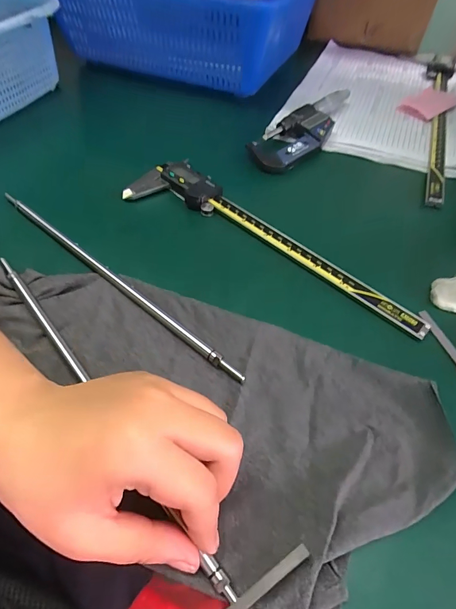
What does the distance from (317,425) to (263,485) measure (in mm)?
46

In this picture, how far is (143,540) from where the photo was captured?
0.515 ft

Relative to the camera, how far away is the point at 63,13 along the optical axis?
448 mm

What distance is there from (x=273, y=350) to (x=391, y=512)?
4.25 inches

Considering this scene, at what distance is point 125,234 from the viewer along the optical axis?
0.551m

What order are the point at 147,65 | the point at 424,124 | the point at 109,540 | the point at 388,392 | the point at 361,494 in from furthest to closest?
the point at 147,65, the point at 424,124, the point at 388,392, the point at 361,494, the point at 109,540

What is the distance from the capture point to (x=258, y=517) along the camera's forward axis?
18.3cm

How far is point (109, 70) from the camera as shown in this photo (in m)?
0.504

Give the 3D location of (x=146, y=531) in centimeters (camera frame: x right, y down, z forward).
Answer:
(-3.6, 10.1, 16.0)

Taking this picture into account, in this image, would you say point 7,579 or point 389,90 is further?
point 389,90

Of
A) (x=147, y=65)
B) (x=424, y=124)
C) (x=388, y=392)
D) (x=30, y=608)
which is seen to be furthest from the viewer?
(x=147, y=65)

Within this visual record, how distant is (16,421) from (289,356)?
15.5 cm

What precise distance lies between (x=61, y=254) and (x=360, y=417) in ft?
0.853

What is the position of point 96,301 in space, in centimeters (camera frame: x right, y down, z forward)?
(-9.4, -0.2, 26.3)

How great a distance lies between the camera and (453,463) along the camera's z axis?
7.79 inches

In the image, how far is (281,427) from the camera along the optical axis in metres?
0.211

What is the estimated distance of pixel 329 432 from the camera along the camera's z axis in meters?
0.210

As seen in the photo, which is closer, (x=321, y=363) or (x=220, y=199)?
(x=321, y=363)

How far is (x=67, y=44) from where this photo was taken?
0.484 meters

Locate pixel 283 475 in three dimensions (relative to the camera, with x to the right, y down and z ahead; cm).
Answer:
(3.0, 9.3, 19.6)

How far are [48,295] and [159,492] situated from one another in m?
0.178

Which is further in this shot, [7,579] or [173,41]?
[173,41]

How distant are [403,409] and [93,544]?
17.9 cm
